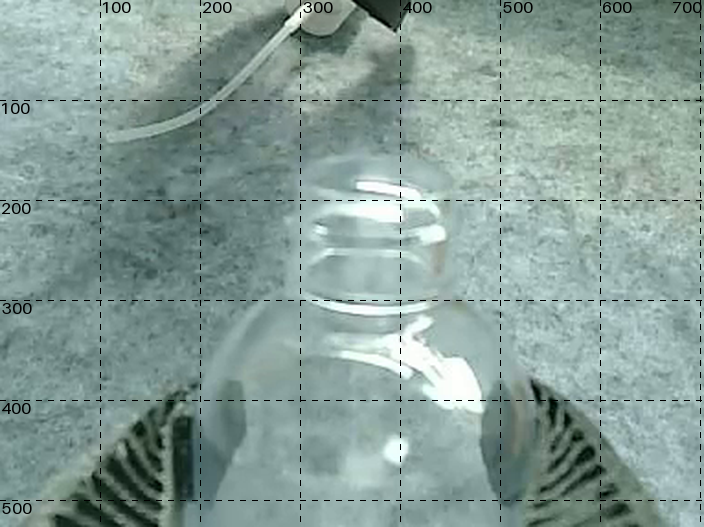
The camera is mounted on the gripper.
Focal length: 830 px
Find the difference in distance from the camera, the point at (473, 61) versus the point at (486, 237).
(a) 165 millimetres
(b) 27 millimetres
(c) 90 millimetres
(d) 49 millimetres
(d)
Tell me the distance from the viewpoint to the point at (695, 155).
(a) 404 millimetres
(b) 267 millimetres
(b)
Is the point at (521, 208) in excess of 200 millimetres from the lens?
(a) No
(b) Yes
(b)
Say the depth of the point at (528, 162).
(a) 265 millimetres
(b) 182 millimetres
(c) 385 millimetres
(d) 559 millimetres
(a)
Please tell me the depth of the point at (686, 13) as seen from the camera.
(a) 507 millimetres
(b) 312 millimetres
(b)
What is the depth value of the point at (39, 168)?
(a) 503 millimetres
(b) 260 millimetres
(b)
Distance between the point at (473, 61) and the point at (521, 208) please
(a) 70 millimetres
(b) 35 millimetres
(a)
